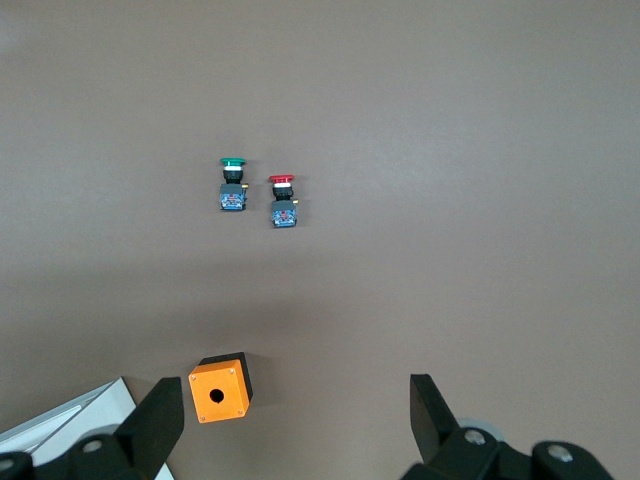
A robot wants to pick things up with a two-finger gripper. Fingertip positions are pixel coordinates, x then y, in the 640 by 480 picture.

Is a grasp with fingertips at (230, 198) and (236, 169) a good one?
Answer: No

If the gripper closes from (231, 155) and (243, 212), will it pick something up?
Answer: Yes

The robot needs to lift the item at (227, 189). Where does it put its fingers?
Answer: [[217, 184], [255, 184]]

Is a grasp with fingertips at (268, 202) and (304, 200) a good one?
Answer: Yes

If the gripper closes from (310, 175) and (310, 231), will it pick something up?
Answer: No

